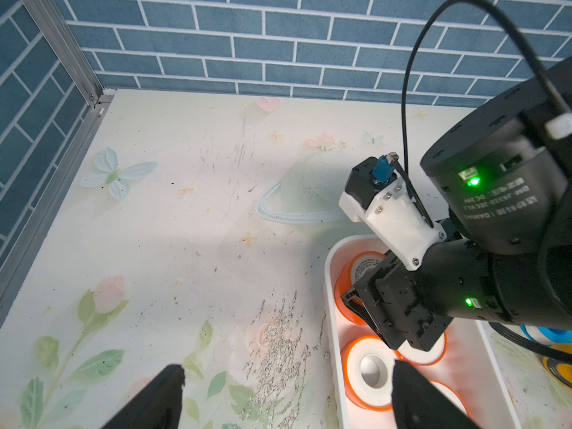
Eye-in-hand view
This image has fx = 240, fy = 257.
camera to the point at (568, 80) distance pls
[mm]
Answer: The photo places the point at (568, 80) at a depth of 103 mm.
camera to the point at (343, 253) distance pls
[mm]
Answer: The photo places the point at (343, 253) at a depth of 308 mm.
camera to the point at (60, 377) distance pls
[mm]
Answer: The photo places the point at (60, 377) at a depth of 265 mm.
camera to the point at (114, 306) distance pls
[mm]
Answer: The photo places the point at (114, 306) at a depth of 308 mm.
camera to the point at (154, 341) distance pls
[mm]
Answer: The photo places the point at (154, 341) at a depth of 289 mm.
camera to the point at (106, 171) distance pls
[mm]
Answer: The photo places the point at (106, 171) at a depth of 421 mm.
